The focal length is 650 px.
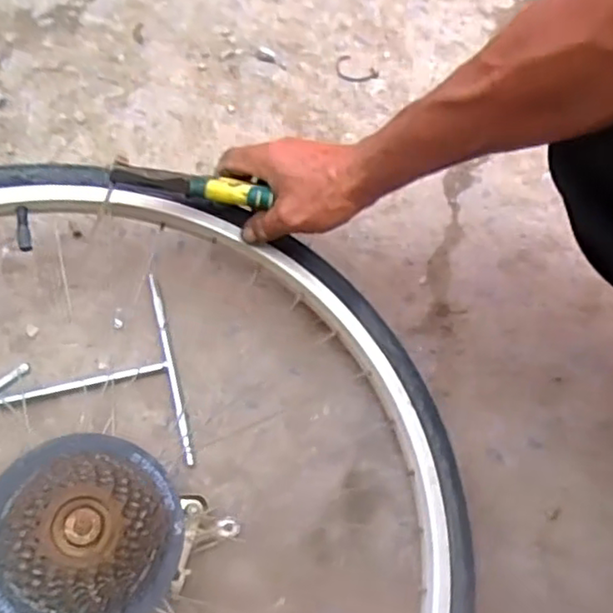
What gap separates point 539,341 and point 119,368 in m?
0.40

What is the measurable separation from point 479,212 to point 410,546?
1.149 ft

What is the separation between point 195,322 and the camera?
0.62 metres

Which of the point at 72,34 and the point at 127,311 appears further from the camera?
the point at 72,34

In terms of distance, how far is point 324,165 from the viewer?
1.640 feet

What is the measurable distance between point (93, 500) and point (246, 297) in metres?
0.28

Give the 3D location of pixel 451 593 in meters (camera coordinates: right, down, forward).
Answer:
(0.110, 0.217, 0.493)

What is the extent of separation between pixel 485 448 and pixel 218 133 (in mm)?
430

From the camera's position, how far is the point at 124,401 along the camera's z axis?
58.0 centimetres

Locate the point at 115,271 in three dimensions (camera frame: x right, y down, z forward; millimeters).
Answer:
(-187, -35, 638)

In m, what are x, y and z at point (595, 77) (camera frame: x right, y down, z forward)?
(0.163, -0.129, 0.369)

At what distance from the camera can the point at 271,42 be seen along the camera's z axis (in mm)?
785

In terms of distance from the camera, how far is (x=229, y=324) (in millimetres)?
623

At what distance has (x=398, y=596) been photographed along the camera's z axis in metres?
0.53

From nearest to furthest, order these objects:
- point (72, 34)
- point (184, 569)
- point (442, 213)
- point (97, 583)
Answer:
1. point (97, 583)
2. point (184, 569)
3. point (442, 213)
4. point (72, 34)

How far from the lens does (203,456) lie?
0.56 m

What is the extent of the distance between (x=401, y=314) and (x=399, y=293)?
0.076ft

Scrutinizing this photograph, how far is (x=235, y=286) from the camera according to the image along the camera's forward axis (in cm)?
64.7

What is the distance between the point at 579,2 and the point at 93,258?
0.48 metres

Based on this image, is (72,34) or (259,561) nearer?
(259,561)

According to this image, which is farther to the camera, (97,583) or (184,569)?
(184,569)

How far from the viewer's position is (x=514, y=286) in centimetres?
65.2

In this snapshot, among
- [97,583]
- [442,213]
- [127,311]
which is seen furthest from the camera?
[442,213]
